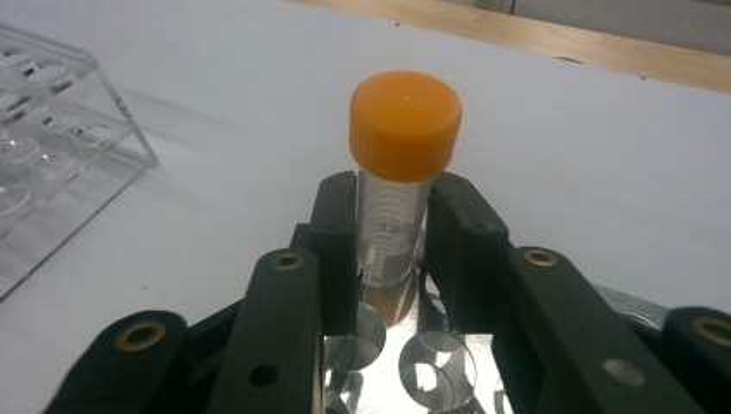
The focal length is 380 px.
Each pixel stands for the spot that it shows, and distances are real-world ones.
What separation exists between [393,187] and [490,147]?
192mm

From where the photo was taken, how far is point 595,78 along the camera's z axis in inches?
11.36

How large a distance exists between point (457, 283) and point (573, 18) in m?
2.060

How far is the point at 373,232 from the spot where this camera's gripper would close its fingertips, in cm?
3.1

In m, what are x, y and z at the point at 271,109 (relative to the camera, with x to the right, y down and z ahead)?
(-0.066, -0.068, 0.263)

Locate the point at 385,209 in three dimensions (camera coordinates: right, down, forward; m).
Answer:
(0.004, 0.001, 0.076)

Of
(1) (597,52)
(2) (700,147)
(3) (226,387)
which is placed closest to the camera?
(3) (226,387)

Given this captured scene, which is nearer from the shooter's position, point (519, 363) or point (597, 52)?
point (519, 363)

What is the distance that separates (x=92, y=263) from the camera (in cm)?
19.0

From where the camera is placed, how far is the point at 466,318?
0.081m

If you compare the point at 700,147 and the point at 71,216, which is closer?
the point at 71,216

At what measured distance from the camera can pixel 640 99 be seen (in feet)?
0.898

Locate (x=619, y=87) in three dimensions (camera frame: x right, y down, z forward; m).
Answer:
(0.193, -0.091, 0.282)

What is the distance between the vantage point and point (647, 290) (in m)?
0.184

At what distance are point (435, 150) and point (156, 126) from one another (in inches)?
9.73

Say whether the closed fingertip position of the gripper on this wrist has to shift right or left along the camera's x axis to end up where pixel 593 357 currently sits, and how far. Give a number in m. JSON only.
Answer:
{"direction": "right", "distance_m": 0.022}

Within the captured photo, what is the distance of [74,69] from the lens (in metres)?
0.170

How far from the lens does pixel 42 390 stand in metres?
0.155

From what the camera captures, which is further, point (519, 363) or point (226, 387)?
point (519, 363)

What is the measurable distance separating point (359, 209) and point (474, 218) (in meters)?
0.025

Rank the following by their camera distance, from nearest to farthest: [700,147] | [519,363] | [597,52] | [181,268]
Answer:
[519,363], [181,268], [700,147], [597,52]

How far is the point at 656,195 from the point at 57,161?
0.329m

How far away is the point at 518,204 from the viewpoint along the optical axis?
215mm

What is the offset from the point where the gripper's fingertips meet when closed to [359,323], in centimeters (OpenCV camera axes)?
(-1.0, 2.0, -2.6)

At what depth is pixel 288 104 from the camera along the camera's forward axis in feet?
0.874

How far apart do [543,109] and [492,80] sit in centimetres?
4.5

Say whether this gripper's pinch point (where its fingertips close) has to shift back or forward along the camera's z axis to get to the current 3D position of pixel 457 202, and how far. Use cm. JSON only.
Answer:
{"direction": "back", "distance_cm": 2.8}
